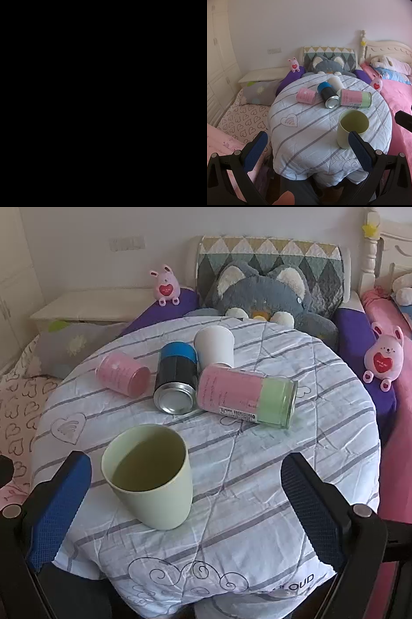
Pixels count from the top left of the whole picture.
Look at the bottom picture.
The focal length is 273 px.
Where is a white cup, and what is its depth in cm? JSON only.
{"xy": [214, 345], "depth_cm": 43.5}
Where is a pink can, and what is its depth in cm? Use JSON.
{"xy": [124, 379], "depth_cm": 41.5}
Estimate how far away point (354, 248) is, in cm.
98.3
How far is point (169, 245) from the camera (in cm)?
136.0
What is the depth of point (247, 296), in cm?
100.4
